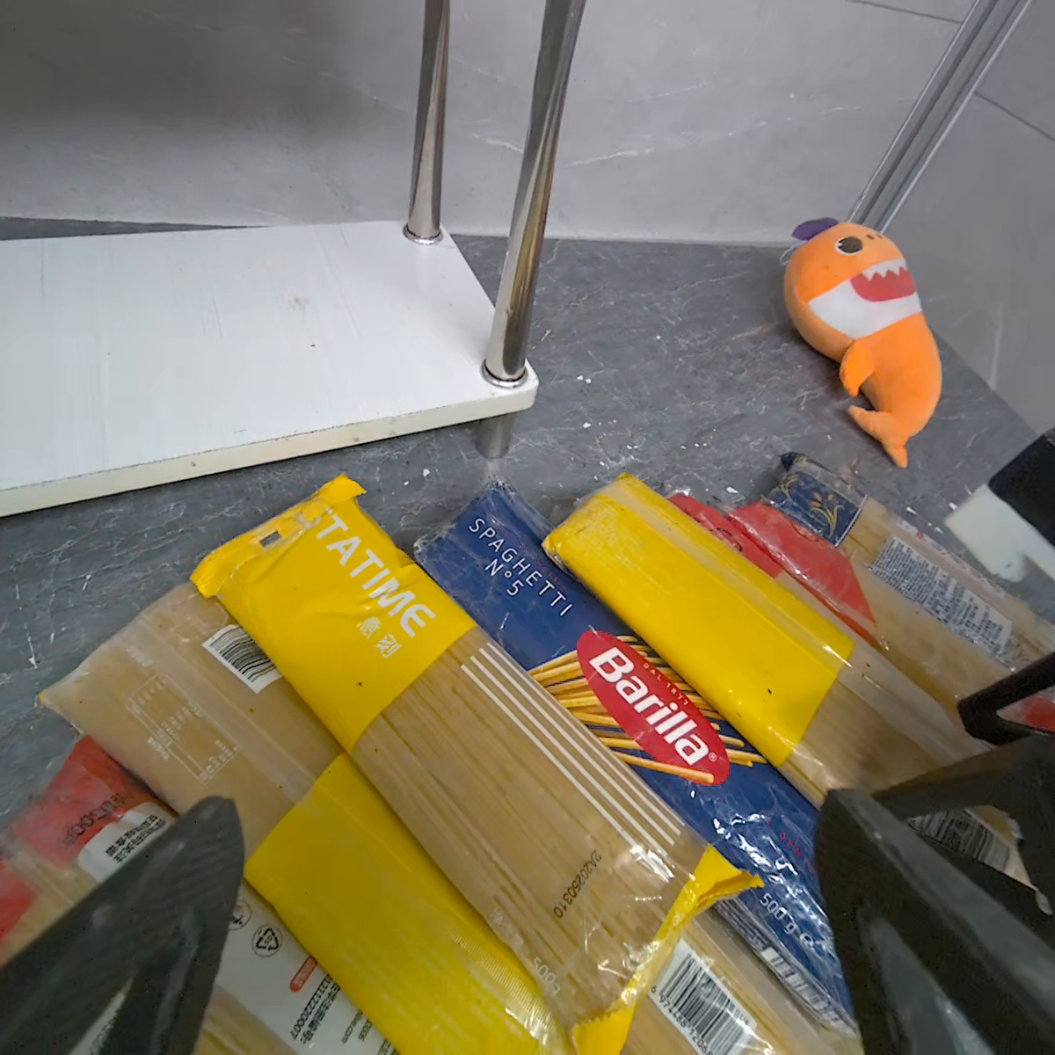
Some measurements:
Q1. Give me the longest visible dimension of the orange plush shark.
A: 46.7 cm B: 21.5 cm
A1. B

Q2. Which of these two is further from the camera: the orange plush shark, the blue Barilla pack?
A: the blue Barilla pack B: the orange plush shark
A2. B

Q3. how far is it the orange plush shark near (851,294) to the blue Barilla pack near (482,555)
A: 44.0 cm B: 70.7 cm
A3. A

